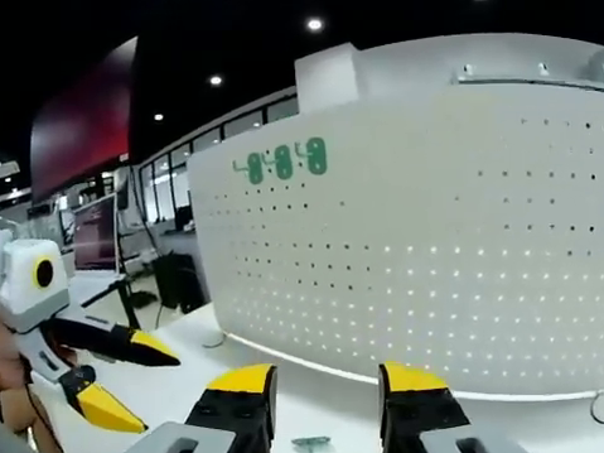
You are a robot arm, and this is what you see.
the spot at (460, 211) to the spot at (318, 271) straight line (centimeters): 19.2
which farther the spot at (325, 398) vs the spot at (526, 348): spot at (325, 398)
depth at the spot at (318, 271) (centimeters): 34.4
